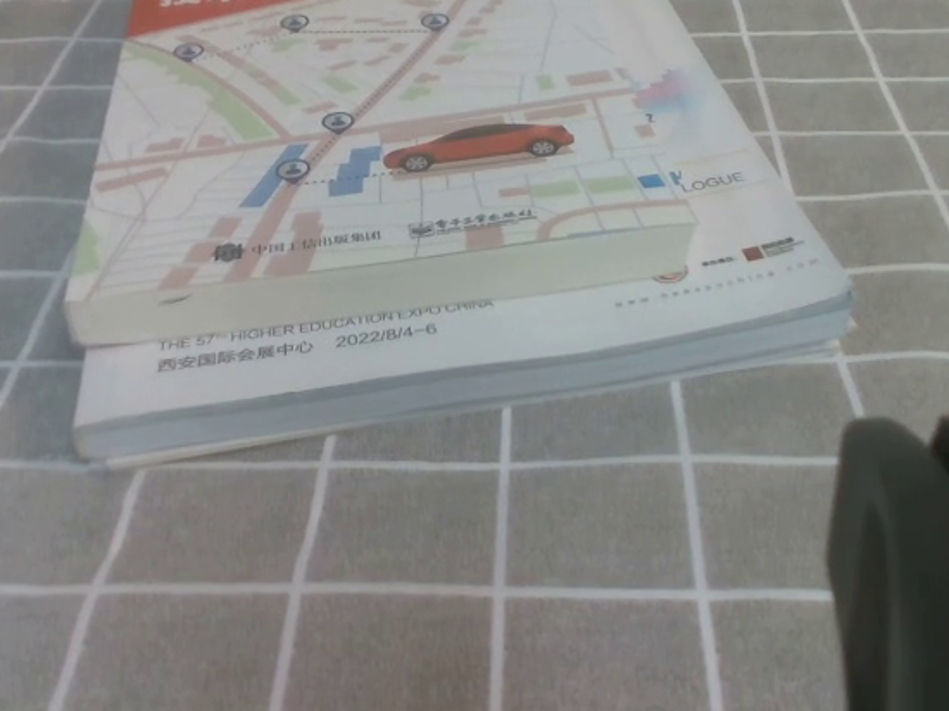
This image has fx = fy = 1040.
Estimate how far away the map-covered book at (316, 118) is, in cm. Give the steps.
True size ≈ 19.6 cm
Opposite edges: (103, 142), (674, 79)
Size in the image = sqrt((674 - 103)^2 + (142 - 79)^2) = 574 px
Distance = focal length * true size / size in the image = 1040 * 19.6 / 574 = 35.5 cm
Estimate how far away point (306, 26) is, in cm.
38.5
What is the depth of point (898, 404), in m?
0.290
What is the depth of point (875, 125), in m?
0.393
